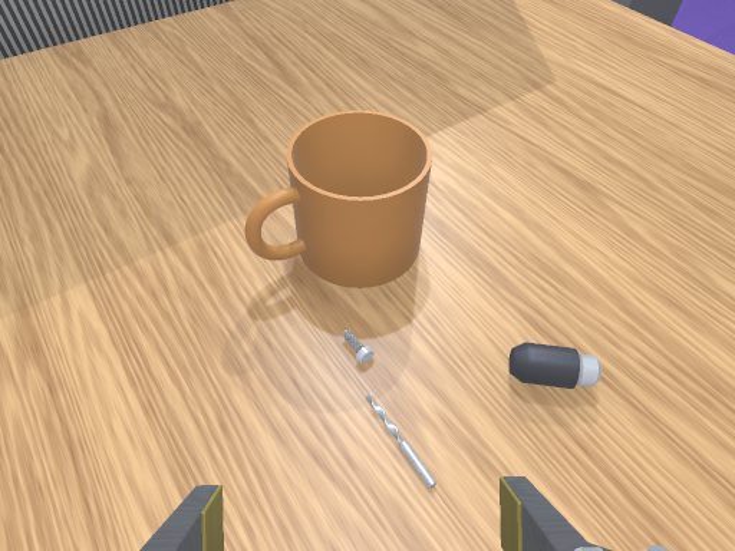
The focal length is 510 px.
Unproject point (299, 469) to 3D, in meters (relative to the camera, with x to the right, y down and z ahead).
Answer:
(-0.036, 0.103, 0.272)

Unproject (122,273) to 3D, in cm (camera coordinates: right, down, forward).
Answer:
(-17.0, -0.2, 35.6)

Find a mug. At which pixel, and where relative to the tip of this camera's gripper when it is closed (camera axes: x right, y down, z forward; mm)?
(352, 225), offset (-7, -106, 141)

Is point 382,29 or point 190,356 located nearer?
point 190,356

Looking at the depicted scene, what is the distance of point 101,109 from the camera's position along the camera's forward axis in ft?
1.578

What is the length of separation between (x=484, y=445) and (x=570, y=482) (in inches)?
1.85

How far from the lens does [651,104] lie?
0.502m

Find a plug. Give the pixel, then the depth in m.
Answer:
(553,366), 0.289 m

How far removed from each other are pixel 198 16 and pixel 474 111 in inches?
14.07

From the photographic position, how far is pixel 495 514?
25.9cm

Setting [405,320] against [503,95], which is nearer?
[405,320]

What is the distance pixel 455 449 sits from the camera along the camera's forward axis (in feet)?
0.919

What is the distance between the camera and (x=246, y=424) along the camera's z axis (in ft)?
0.944

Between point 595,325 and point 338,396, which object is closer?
point 338,396

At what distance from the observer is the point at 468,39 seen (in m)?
0.581

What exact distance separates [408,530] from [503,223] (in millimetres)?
233

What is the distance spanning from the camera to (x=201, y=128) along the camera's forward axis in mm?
465

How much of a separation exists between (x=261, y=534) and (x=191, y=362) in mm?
111

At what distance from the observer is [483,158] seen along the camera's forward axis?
0.444 m

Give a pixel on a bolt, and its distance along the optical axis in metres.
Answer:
(359, 347), 0.311 metres
